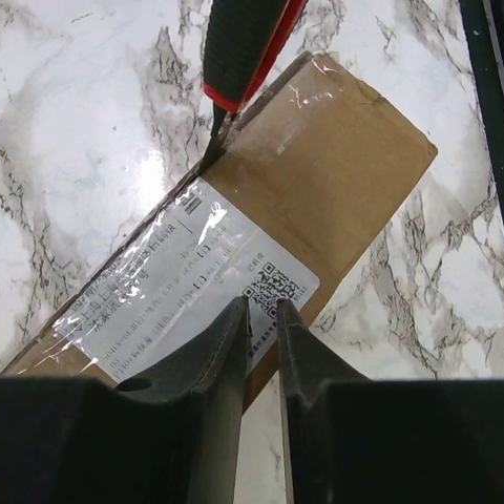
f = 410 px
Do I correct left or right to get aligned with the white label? left
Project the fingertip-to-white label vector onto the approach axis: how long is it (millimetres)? approx. 18 mm
